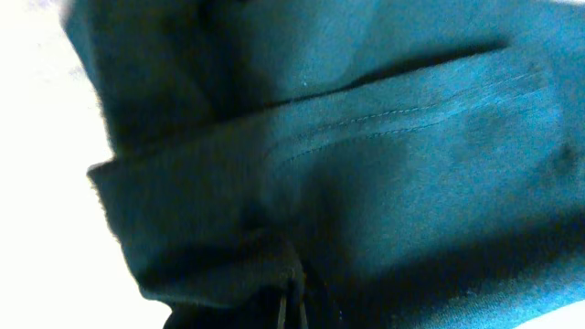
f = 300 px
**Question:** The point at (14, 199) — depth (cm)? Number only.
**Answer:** 16.3

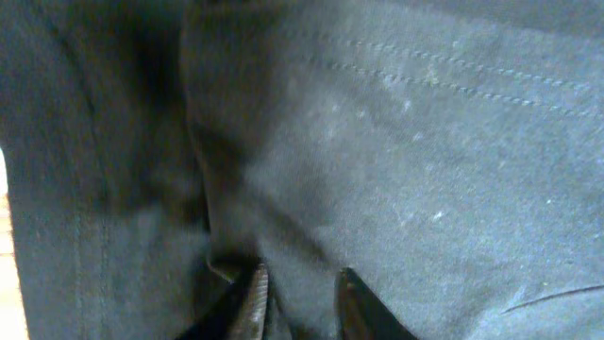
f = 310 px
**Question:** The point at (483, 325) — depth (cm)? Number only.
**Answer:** 13.4

